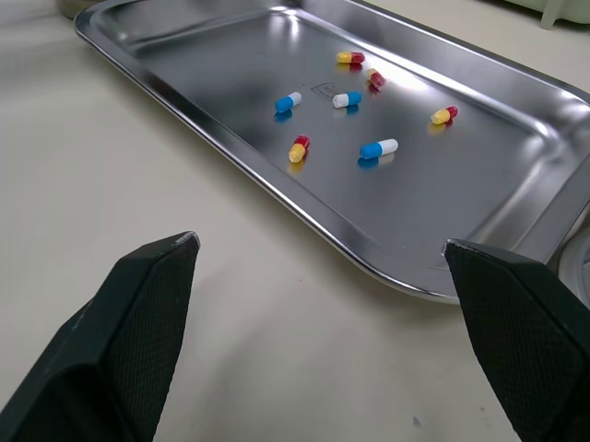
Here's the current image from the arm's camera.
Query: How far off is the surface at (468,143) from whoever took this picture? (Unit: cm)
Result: About 22cm.
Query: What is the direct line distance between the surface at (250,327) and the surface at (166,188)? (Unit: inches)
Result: About 3in.
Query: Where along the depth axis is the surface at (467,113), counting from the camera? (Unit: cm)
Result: About 24cm.
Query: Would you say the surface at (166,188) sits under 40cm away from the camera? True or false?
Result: True.
